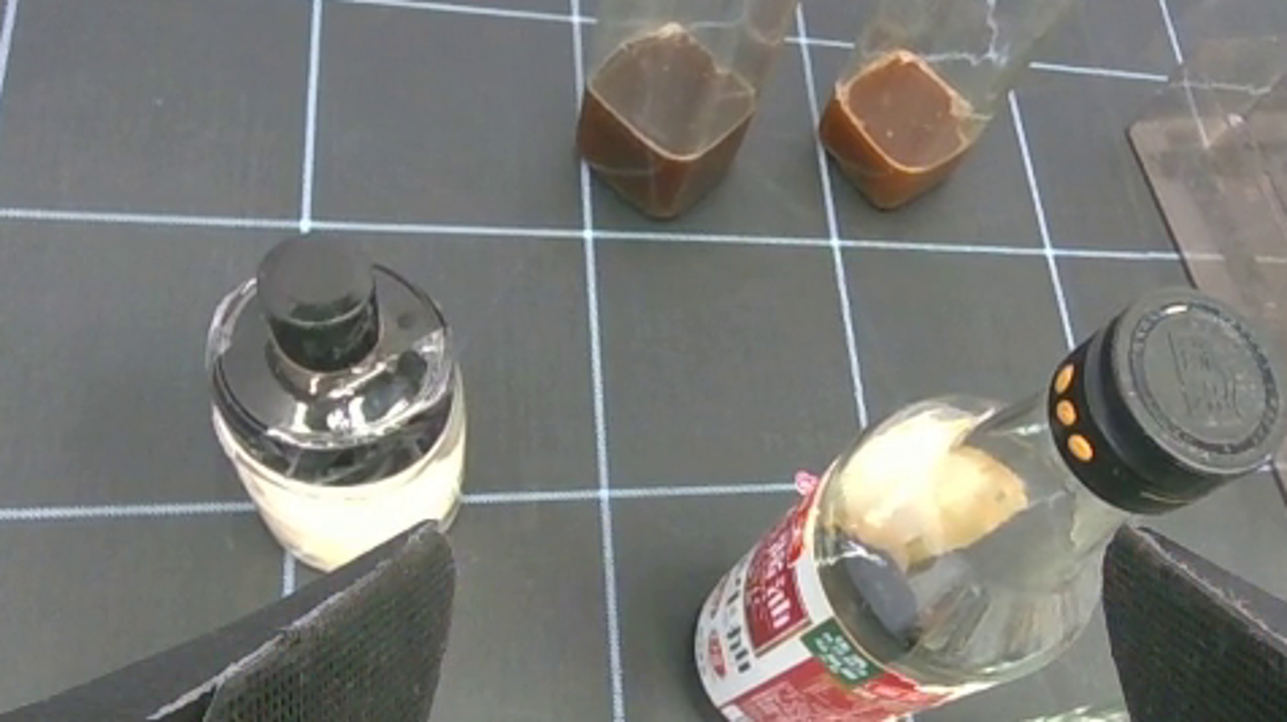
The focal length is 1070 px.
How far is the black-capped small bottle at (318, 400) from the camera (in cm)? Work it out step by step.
Physical span: about 6.1 cm
Edge pixels: (220, 437), (453, 350)
Span in pixels = sqrt((453 - 220)^2 + (437 - 350)^2) = 249 px
Distance = focal length * physical span / span in pixels = 1070 * 6.1 / 249 = 26.2 cm
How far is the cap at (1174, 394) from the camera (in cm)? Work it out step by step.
Physical span: about 3.5 cm
Edge pixels: (1060, 452), (1266, 349)
Span in pixels = sqrt((1266 - 1060)^2 + (452 - 349)^2) = 230 px
Distance = focal length * physical span / span in pixels = 1070 * 3.5 / 230 = 16.3 cm
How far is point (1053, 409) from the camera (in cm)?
17.2
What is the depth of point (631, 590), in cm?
37.3
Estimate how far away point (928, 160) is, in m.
0.446
